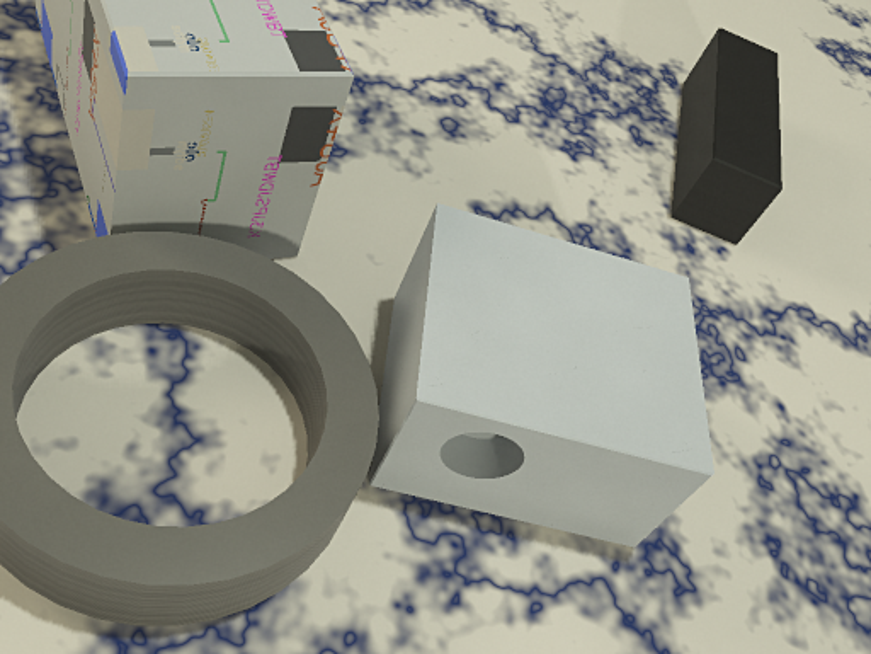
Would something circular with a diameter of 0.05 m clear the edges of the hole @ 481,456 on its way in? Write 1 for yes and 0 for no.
0
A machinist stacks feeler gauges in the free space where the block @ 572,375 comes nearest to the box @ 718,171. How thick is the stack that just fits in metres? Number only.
0.08
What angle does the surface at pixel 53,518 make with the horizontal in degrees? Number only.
0
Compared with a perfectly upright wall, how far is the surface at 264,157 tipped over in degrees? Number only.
0
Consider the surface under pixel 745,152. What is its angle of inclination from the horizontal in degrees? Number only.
0
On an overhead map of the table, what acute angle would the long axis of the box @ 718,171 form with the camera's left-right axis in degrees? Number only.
77
